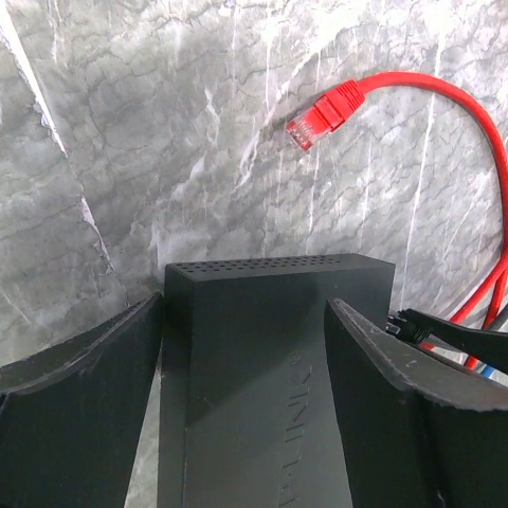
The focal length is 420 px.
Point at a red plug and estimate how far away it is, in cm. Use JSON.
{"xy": [336, 106], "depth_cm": 16.6}
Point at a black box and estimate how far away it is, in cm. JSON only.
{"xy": [251, 434], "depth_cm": 15.5}
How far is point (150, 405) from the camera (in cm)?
16.1
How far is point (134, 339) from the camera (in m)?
0.119
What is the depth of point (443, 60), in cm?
21.4
